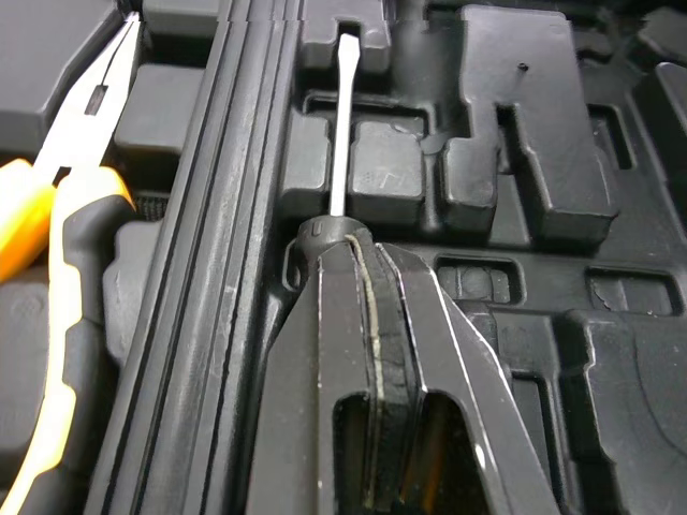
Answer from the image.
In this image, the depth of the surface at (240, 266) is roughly 9.3 cm.
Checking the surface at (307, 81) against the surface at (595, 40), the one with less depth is the surface at (307, 81).
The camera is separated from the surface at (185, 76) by 12.6 cm.
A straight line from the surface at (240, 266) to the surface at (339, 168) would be 3.7 cm long.
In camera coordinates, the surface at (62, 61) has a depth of 13.3 cm.
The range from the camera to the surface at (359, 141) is 11.6 cm.
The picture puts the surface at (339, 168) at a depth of 11.0 cm.
